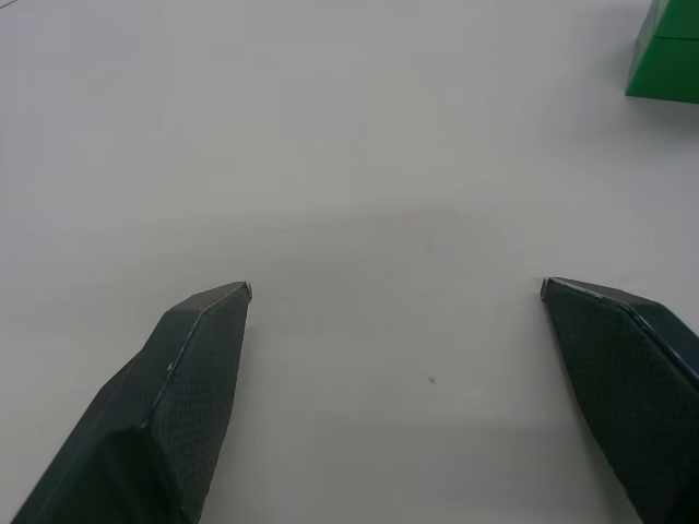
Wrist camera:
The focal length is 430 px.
Q: How far is the point at (679, 82) beyond the point at (197, 420) as seen from the camera?
A: 2.4 inches.
Q: What depth does the camera see the point at (613, 452) at?
A: 2.9 inches.
Q: Distance, the point at (197, 420) to the point at (613, 452)?
A: 2.8 inches.
Q: Measure the point at (365, 374) to the point at (544, 348), straight line.
A: 1.6 inches.
Q: Estimate the camera's range to the point at (241, 371).
A: 3.9 inches.
Q: How far back from the lens is the point at (365, 374)?
A: 3.8 inches.
Q: Guess how far the point at (424, 392) is from the lens.
A: 3.7 inches.
